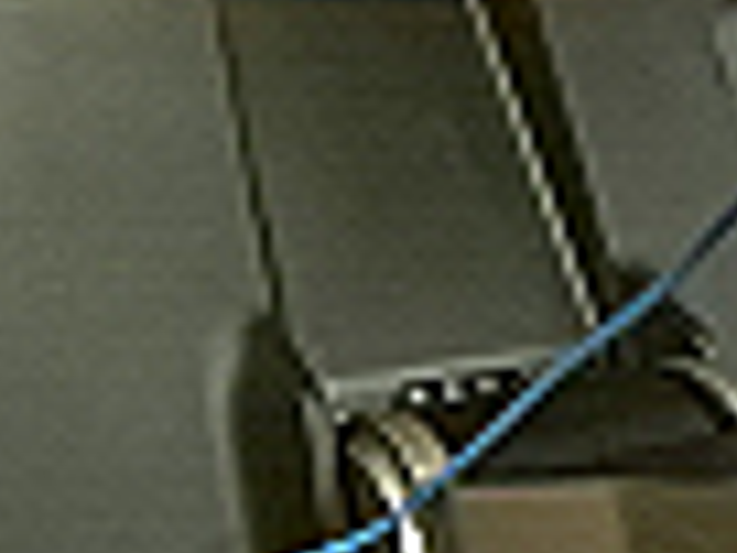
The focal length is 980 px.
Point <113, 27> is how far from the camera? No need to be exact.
The camera is 18 in from point <113, 27>.
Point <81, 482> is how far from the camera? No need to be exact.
The camera is 16 in from point <81, 482>.
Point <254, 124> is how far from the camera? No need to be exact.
The camera is 20 in from point <254, 124>.
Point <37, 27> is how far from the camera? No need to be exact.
The camera is 18 in from point <37, 27>.
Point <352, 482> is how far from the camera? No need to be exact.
The camera is 15 in from point <352, 482>.
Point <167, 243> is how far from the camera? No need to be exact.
The camera is 17 in from point <167, 243>.
